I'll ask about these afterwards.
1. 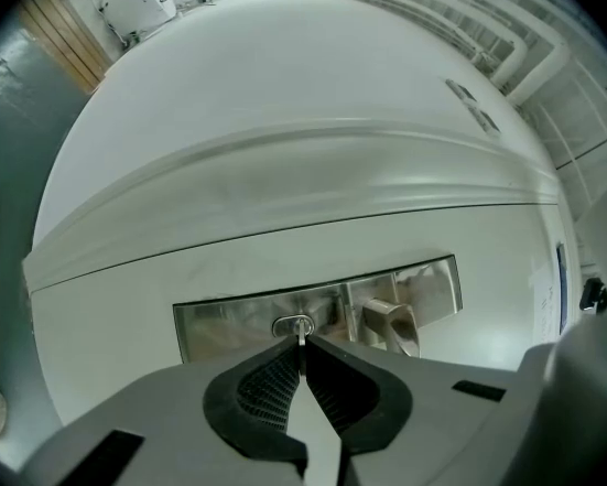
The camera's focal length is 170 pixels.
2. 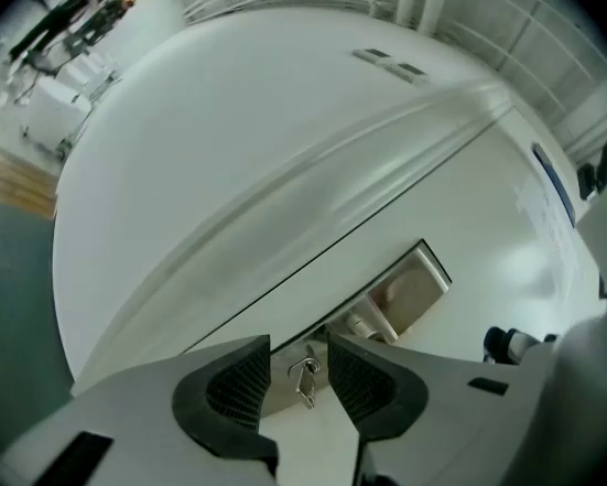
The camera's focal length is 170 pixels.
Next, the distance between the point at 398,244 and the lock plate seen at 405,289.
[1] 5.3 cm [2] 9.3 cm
[1]
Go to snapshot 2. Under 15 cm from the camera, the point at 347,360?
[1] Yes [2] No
[1]
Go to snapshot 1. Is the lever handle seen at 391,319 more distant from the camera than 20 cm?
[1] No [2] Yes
[1]
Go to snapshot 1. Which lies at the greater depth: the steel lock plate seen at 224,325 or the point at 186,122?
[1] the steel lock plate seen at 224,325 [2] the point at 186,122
[2]
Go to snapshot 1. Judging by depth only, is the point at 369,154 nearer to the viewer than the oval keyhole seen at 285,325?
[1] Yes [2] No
[2]
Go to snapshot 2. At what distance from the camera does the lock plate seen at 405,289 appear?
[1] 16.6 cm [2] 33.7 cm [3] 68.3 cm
[1]
